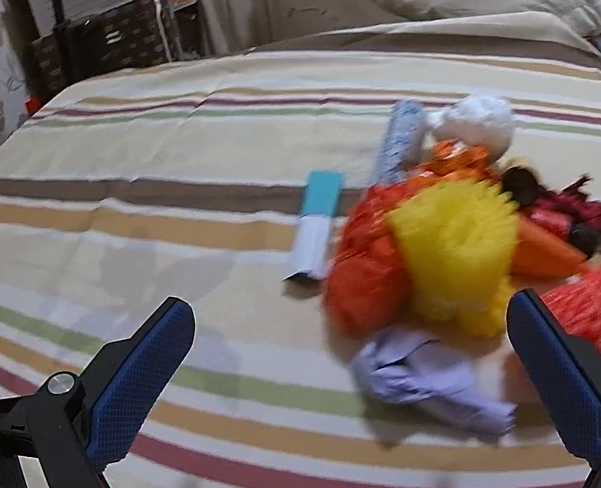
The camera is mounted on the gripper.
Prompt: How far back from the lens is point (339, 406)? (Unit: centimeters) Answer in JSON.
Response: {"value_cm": 17}

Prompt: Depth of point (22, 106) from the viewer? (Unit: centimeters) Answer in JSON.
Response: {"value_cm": 91}

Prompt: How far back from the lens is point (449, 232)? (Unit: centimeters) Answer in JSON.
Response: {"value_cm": 14}

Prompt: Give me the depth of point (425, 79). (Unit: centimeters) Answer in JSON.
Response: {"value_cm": 36}

